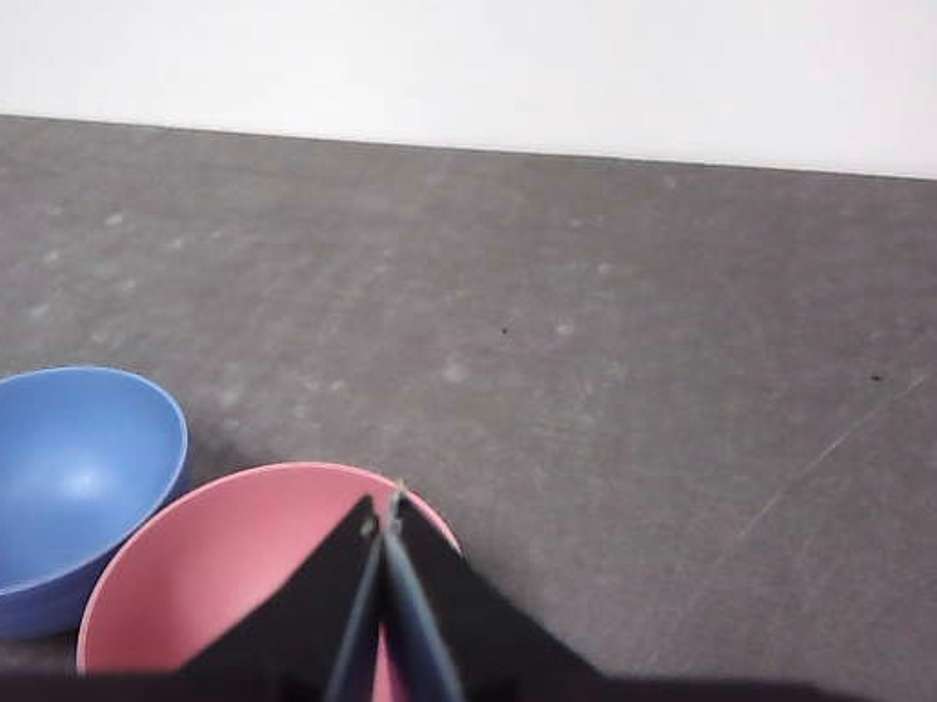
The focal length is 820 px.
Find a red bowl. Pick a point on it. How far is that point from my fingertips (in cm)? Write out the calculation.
Where the fingertips would meet: pixel (383, 515), depth ~ 13.4 cm
Red bowl: pixel (221, 550), depth ~ 37.3 cm
Ahead = object depth - fingertip depth = 37.3 - 13.4 = 23.9 cm
Right of the fingertips ~ -7.4 cm
Down from the fingertips ~ 6.2 cm
Total distance = sqrt(ahead**2 + right**2 + down**2) = sqrt(23.9**2 + (-7.4)**2 + 6.2**2) = 25.8 cm
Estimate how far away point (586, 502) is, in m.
0.437
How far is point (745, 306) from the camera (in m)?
0.564
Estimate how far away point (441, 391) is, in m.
0.515
